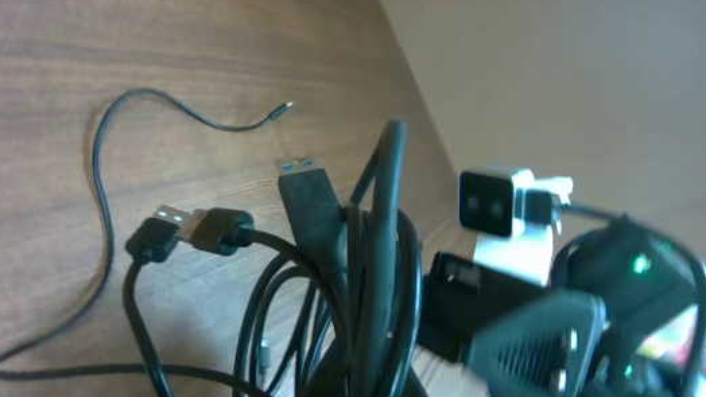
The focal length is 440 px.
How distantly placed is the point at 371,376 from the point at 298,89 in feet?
1.52

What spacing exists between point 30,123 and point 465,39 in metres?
0.70

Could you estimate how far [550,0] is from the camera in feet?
2.34

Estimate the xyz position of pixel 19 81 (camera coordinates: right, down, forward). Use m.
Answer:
(-0.202, -0.071, 0.270)

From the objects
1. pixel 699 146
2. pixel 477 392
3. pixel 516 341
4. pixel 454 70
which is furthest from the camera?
pixel 454 70

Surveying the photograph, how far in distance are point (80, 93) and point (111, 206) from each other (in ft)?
0.27

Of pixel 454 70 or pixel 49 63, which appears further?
pixel 454 70

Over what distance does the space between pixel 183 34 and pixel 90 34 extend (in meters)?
0.09

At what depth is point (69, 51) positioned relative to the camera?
0.991 ft

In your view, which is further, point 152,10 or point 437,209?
point 437,209

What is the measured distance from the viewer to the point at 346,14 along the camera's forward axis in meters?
0.69

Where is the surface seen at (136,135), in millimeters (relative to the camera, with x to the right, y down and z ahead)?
(-156, -46, 322)

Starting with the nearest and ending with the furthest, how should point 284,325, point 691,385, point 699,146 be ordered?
point 691,385 → point 284,325 → point 699,146

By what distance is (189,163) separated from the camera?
35.0 centimetres

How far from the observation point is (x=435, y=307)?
0.28 meters

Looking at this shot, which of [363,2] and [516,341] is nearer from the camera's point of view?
[516,341]

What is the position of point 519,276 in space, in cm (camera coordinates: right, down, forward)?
(9.8, 4.6, 25.2)

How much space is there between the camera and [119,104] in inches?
12.54

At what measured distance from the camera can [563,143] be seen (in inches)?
29.48

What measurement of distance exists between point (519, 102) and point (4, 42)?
0.71 m

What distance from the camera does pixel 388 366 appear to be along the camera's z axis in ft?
0.25

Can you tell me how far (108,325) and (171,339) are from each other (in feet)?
0.14

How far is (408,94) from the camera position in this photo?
78.8 cm
